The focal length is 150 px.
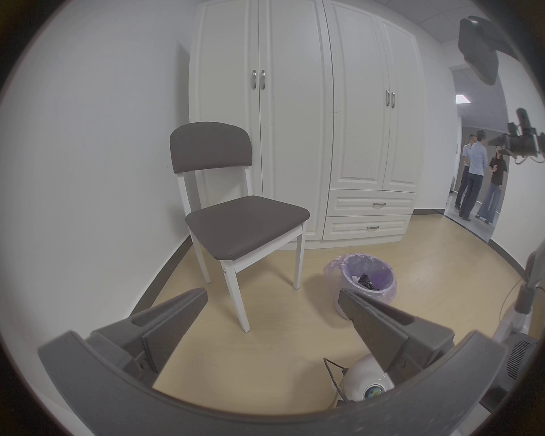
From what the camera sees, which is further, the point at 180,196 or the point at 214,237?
the point at 180,196

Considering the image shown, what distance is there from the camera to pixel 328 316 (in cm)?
56.3

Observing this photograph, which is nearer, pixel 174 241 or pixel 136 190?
pixel 136 190

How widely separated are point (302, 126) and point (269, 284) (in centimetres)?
86.9

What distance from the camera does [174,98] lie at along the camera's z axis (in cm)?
73.6

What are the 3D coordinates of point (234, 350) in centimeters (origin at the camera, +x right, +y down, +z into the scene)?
(-14.2, 51.2, 43.7)

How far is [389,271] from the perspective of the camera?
48.6cm

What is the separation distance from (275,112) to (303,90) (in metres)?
0.20

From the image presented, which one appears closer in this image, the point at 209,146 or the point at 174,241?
the point at 209,146

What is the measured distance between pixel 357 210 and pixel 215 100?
3.555ft

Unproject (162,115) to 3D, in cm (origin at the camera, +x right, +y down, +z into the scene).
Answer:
(-68.1, -64.6, 66.6)

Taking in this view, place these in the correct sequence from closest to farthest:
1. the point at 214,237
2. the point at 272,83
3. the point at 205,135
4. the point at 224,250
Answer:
the point at 224,250 < the point at 214,237 < the point at 205,135 < the point at 272,83

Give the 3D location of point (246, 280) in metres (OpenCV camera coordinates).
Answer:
(-0.143, 0.349, 0.791)

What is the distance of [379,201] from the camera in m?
0.87

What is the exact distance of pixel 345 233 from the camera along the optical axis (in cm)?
97.6

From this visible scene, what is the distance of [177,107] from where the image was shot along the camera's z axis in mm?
792

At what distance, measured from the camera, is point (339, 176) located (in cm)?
80.8

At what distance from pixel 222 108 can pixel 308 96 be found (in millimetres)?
460

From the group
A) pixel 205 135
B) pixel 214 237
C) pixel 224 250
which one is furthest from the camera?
pixel 205 135

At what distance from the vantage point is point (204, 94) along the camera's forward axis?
1.973 ft

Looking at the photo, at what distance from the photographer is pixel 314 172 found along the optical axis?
0.80m

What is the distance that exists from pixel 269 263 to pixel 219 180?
59.2 cm

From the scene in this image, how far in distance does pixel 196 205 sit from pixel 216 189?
244 millimetres
